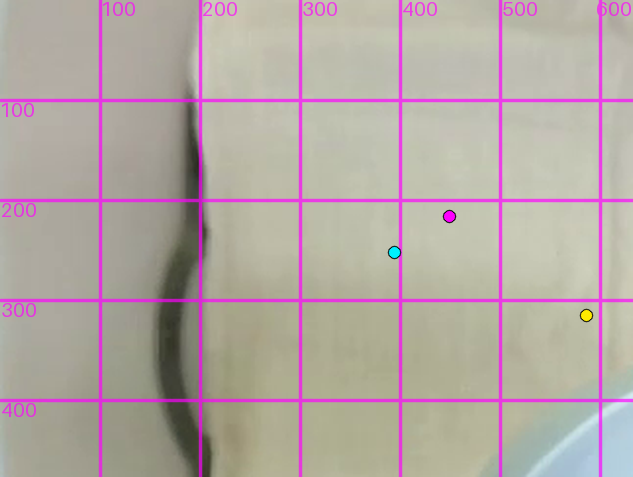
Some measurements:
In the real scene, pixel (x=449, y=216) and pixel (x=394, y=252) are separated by 32 mm, point to point.
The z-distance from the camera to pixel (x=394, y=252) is 335 mm.
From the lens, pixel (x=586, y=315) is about 340 mm away.
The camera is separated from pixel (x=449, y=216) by 337 mm.
